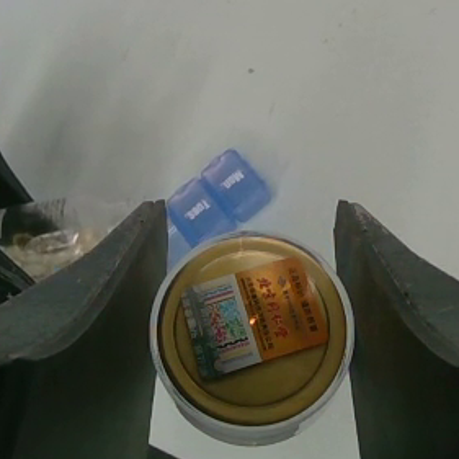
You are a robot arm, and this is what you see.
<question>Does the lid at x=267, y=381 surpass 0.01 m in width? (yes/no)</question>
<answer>yes</answer>
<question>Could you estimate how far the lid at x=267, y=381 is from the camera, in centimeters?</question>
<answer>roughly 11.2 cm</answer>
